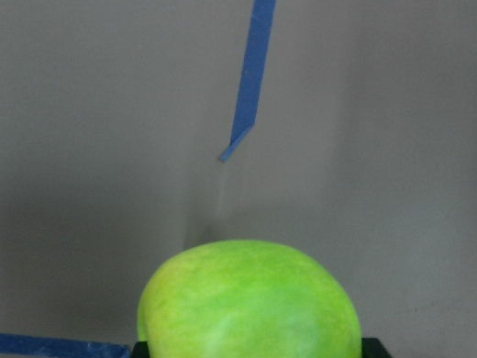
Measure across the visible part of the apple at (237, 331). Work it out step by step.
True size ≈ 8.3 cm
Edge pixels: (138, 331), (360, 331)
Size in pixels = 360 − 138 = 222 px
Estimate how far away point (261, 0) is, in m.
0.20
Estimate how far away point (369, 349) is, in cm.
15.2
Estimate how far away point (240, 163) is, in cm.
20.6
